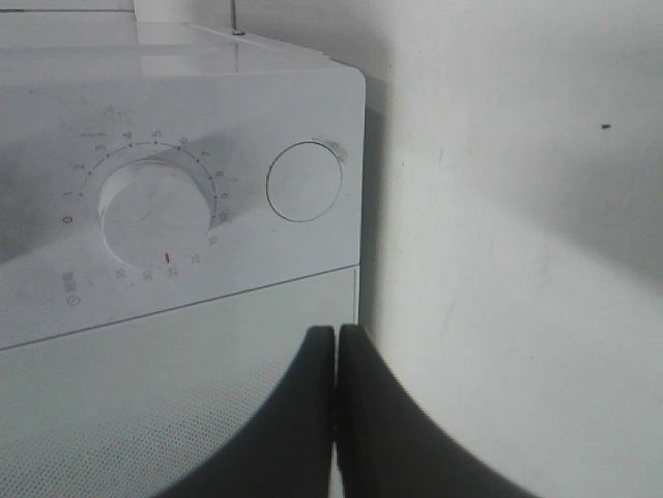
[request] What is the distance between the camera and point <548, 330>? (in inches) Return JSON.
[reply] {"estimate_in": 6.6}
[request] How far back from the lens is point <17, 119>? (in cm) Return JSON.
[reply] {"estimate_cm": 16.8}
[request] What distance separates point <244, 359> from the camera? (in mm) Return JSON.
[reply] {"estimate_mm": 242}
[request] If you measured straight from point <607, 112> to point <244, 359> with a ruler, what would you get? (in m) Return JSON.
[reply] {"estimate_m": 0.179}
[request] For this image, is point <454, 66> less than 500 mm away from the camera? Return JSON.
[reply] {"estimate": true}
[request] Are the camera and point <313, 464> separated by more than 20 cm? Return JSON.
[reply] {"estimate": false}
